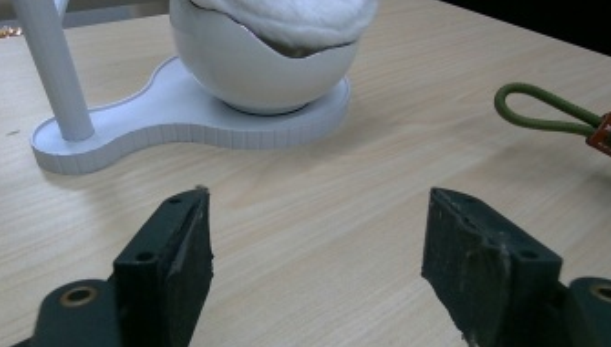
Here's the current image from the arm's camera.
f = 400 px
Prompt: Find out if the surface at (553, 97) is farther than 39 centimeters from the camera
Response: No.

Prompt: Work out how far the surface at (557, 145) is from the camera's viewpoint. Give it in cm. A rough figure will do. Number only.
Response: 32

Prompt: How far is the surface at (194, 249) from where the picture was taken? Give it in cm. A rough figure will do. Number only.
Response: 8

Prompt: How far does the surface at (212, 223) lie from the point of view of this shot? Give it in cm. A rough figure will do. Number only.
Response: 22

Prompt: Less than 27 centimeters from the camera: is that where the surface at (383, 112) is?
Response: No.

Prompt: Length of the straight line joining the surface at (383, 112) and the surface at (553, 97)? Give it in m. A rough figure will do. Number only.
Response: 0.12

